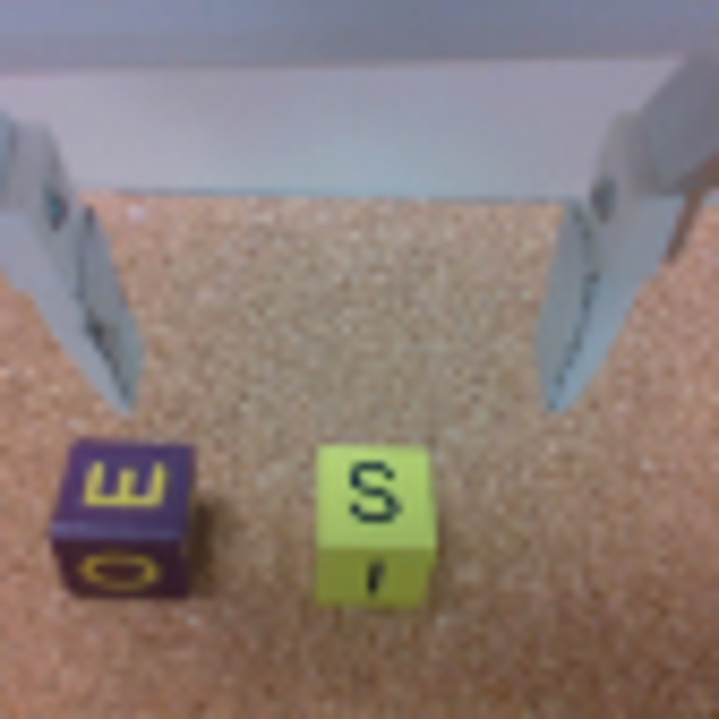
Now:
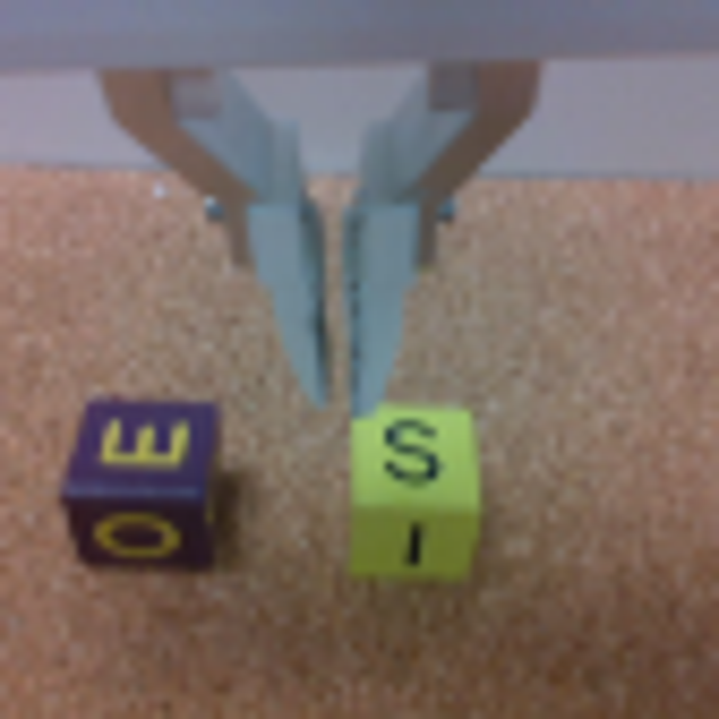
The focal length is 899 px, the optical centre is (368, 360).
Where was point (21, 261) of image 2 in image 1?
[6, 287]
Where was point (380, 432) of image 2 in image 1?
[346, 474]
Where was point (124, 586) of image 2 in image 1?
[108, 613]
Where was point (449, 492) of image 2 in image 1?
[406, 532]
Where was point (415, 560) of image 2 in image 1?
[375, 590]
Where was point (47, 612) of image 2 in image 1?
[37, 638]
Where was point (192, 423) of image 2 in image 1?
[168, 465]
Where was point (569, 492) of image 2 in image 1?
[519, 519]
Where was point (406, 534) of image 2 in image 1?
[366, 572]
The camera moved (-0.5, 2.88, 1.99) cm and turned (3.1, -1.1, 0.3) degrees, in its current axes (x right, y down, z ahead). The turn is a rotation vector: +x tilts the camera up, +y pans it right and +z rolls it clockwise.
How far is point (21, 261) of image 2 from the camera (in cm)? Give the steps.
Match in image 1: (6, 287)
Lens distortion: small
Corrected for the turn = (6, 287) rotated by (-3.1, 1.1, -0.3) degrees = (27, 338)
Shift in y = 338 - 261 = 77 px
Pixels from centre = 338 - 360 = -22 px
Depth = (focal length · move down - pixels from centre · move ahead) / shift = (899 · 2.88 - (-22) · 1.99) / 77 = (2589.12 - (-43.78)) / 77 = 2632.9 / 77 = 34.2 cm
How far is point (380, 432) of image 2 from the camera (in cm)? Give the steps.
Match in image 1: (346, 474)
Lens distortion: small
Corrected for the turn = (346, 474) rotated by (-3.1, 1.1, -0.3) degrees = (364, 524)
Shift in y = 524 - 432 = 92 px
Pixels from centre = 524 - 360 = 164 px
Depth = (focal length · move down - pixels from centre · move ahead) / shift = (899 · 2.88 - 164 · 1.99) / 92 = (2589.12 - 326.36) / 92 = 2262.76 / 92 = 24.6 cm
